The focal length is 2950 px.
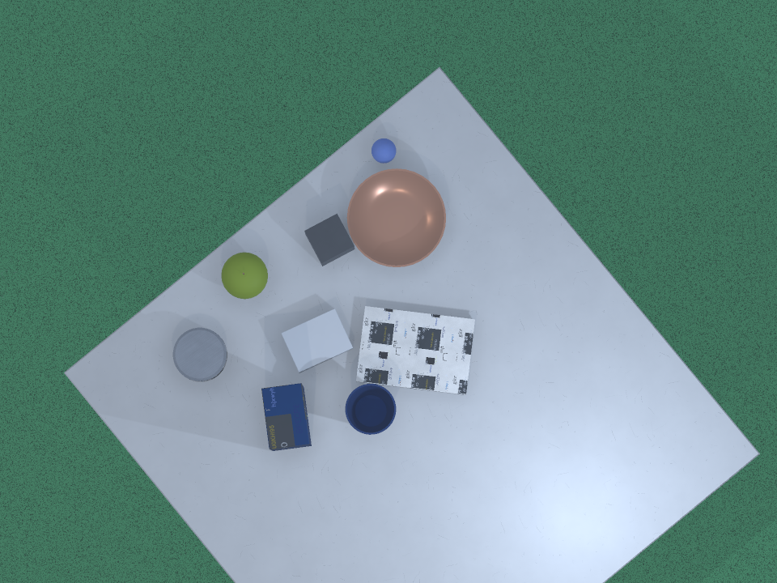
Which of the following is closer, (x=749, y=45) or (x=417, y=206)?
(x=417, y=206)

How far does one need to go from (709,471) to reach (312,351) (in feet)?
2.164

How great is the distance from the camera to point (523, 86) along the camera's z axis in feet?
17.549

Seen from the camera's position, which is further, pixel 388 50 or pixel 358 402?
pixel 388 50

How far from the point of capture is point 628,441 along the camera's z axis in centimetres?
468.9

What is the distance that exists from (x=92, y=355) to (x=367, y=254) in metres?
0.468

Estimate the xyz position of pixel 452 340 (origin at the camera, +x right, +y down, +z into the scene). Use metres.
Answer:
(0.101, 0.078, 4.683)

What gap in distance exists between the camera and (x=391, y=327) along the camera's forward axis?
468.4 cm

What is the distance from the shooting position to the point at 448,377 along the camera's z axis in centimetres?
467.9

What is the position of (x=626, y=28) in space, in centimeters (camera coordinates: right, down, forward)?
(43.3, -47.7, 535.7)

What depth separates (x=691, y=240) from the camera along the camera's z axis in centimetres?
532.9

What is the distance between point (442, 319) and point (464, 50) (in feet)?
2.708

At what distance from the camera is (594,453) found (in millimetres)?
4687

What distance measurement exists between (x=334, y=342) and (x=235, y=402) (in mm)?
185

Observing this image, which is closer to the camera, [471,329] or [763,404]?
[471,329]

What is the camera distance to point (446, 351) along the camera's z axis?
468.2 cm

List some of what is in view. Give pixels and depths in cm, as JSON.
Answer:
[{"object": "can", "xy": [200, 355], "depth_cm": 466.2}, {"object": "book", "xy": [415, 351], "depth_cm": 468.2}]

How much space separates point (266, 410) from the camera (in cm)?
453.5
